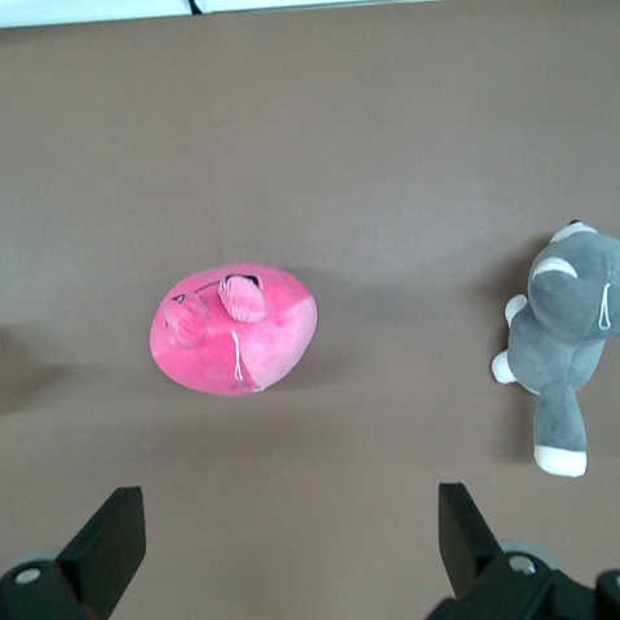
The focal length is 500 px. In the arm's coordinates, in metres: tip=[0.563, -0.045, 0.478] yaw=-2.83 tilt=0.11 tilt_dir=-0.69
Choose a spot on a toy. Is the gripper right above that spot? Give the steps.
Toy: pixel (234, 326)
Where the gripper would land: (335, 349)
Offset right in the picture ≈ -0.094 m
Offset up in the picture ≈ 0.039 m
Picture right, in the arm's axes = (cos(yaw), sin(yaw)) = (cos(-2.83), sin(-2.83)) = (-0.952, -0.307)
Picture up, in the arm's axes = (-sin(yaw), cos(yaw)) = (0.307, -0.952)
Move = offset right · picture right + offset up · picture up = -0.094 · (-0.952, -0.307) + 0.039 · (0.307, -0.952) = (0.101, -0.008) m
Target = tip + move = (0.563, -0.045) + (0.101, -0.008) = (0.664, -0.053) m
Distance to move = √(0.101² + (-0.008)²) = 0.101 m
Lined up (within 0.02 m)? 0.101 ≥ 0.02, so no
